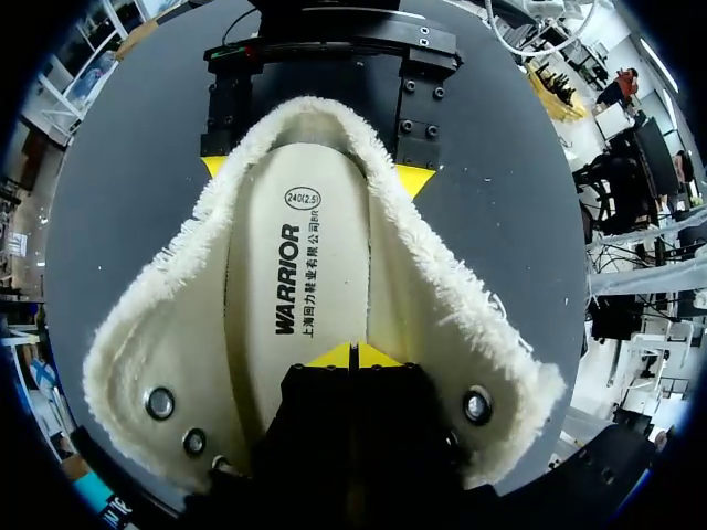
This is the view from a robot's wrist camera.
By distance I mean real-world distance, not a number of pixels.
measured distance the spot at pixel column 351, row 200 to the spot at pixel column 252, row 78	0.147 metres
closer: the spot at pixel column 387, row 106 or the cream insole near column 299, row 254	the cream insole near column 299, row 254
front-most of the spot at pixel column 273, row 332, the spot at pixel column 252, row 78	the spot at pixel column 273, row 332
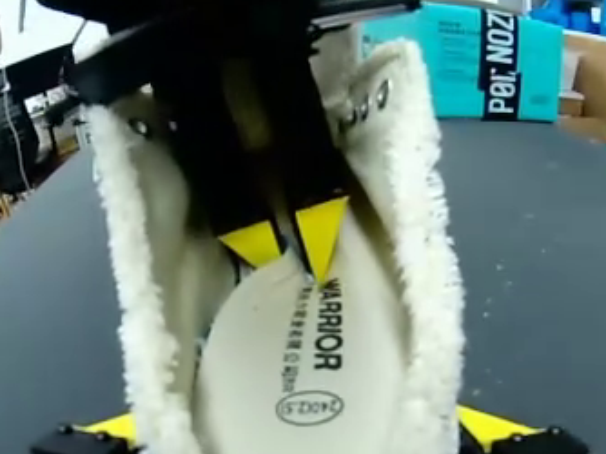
measured distance the shoe near column 427, row 275 to the insole near column 309, row 367	0.039 metres
closer: the shoe near column 427, row 275 or the spot at pixel column 40, row 167	the shoe near column 427, row 275
front-most of the spot at pixel column 118, row 142, the spot at pixel column 498, row 49	the spot at pixel column 118, row 142
